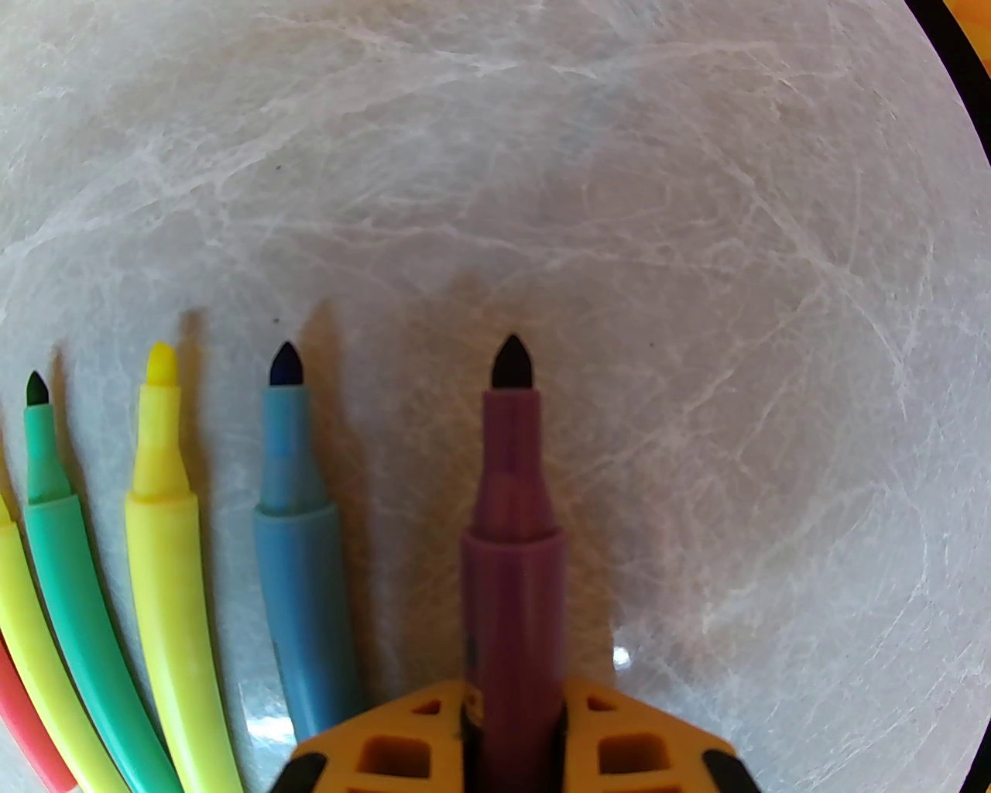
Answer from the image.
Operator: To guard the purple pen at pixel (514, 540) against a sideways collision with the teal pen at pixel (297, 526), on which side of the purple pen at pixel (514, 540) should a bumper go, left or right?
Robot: left
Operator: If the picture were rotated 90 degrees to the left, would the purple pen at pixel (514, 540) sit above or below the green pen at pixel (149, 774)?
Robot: above
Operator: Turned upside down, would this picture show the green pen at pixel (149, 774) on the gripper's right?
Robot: yes
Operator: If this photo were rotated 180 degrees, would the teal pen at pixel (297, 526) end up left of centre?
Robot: no
